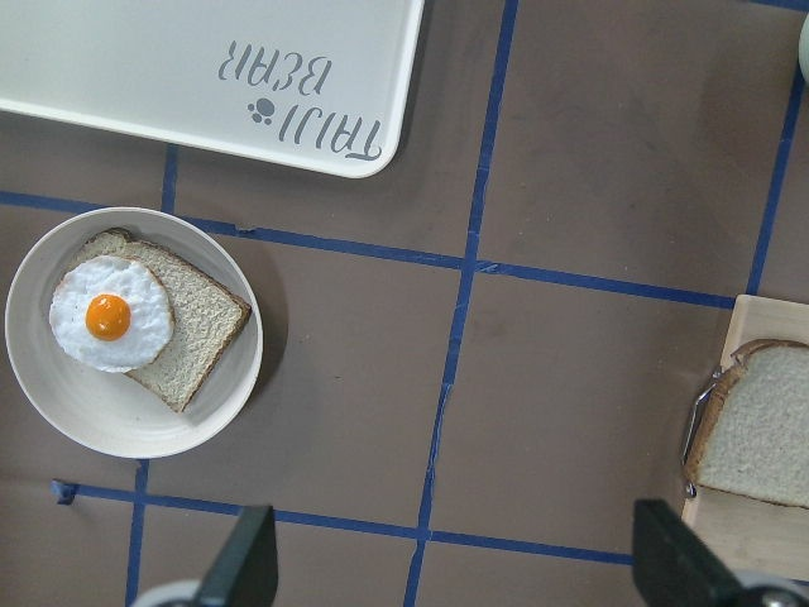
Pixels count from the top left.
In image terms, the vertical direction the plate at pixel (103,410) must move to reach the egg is up.
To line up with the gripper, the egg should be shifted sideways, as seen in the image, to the right.
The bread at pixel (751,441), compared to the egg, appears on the right side in the image.
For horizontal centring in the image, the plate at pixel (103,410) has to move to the right.
